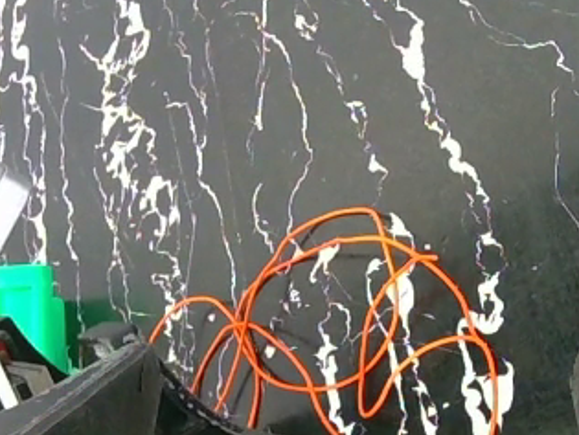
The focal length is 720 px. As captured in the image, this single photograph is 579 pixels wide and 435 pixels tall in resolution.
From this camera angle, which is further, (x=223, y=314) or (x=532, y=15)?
(x=223, y=314)

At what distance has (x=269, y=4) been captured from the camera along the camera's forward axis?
41.1cm

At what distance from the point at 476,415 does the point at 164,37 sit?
32.4cm

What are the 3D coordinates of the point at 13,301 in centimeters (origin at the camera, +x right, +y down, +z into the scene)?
(-16.4, 5.2, 45.0)

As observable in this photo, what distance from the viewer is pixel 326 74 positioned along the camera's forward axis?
365mm

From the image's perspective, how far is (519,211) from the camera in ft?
0.89

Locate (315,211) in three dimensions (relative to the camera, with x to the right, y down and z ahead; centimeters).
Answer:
(1.3, -0.2, 34.8)

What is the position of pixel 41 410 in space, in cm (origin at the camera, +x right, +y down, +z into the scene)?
(-3.6, 2.9, 10.9)

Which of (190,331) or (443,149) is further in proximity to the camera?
(190,331)

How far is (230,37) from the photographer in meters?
0.43

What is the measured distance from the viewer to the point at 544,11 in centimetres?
28.4

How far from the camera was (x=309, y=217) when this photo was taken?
0.35m

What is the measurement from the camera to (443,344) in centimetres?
28.0

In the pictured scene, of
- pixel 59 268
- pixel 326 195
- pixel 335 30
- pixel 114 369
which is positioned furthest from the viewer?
pixel 59 268

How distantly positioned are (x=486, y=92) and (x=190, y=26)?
0.747ft

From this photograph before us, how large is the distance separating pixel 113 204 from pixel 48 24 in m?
0.21

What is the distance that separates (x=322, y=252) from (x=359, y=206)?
2.9 cm

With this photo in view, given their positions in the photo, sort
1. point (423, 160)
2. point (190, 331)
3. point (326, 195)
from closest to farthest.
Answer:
1. point (423, 160)
2. point (326, 195)
3. point (190, 331)

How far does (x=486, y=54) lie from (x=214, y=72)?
0.602 ft

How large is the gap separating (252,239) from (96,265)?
14.5 centimetres

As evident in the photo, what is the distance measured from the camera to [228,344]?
36.9 centimetres

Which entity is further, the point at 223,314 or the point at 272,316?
the point at 223,314

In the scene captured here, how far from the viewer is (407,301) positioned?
29.8cm
